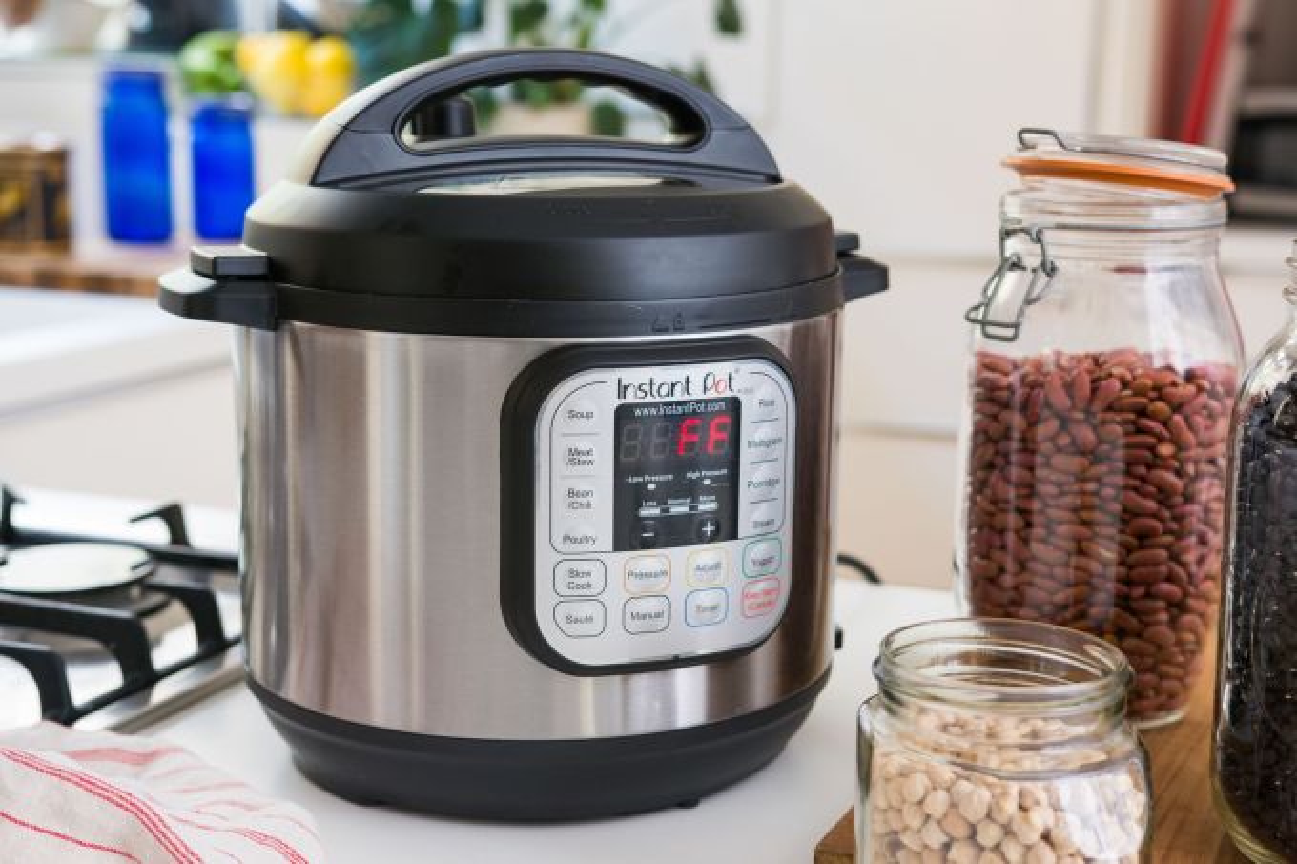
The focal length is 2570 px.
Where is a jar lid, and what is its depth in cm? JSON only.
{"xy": [1114, 184], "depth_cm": 111.8}
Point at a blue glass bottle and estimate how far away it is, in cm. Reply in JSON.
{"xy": [136, 157], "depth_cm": 258.1}
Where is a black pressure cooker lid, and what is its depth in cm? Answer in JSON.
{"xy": [527, 222], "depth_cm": 100.3}
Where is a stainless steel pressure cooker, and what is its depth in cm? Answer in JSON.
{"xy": [533, 445], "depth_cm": 100.2}
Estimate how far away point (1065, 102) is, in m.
2.627
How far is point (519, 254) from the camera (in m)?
0.997
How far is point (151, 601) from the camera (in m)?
1.286
